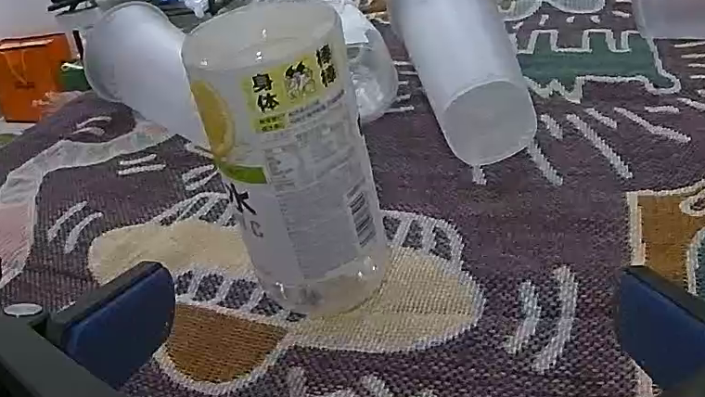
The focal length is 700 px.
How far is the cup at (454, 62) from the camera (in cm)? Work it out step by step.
Physical size: about 5.9 cm
Opposite edges: (420, 78), (509, 38)
Size in the image = sqrt((509 - 420)^2 + (78 - 38)^2) = 98 px
Distance = focal length * physical size / size in the image = 700 * 5.9 / 98 = 42.1 cm
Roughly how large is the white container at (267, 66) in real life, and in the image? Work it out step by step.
Physical size: about 13.4 cm
Opposite edges: (253, 2), (322, 313)
Size in the image = sqrt((322 - 253)^2 + (313 - 2)^2) = 319 px
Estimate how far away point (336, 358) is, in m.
0.268
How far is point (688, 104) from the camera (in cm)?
41.0
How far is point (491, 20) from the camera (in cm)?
43.2
